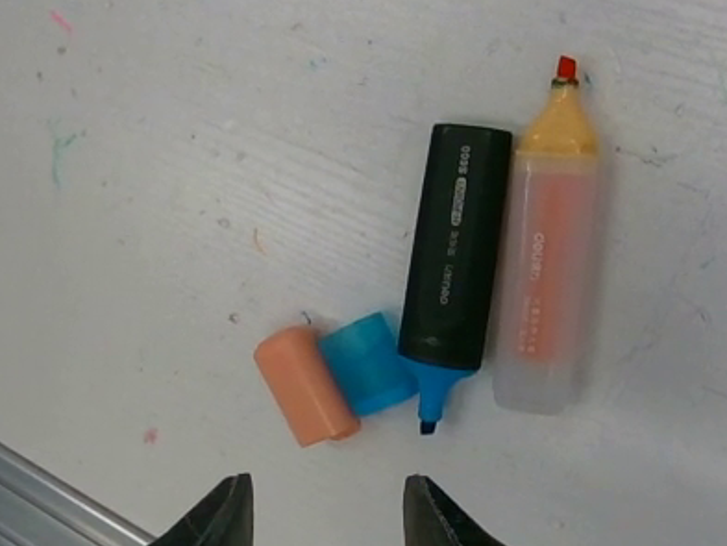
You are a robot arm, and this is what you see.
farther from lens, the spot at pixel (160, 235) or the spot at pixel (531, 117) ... spot at pixel (160, 235)
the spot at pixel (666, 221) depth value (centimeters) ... 21
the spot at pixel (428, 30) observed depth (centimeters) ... 23
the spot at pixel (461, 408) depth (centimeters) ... 24
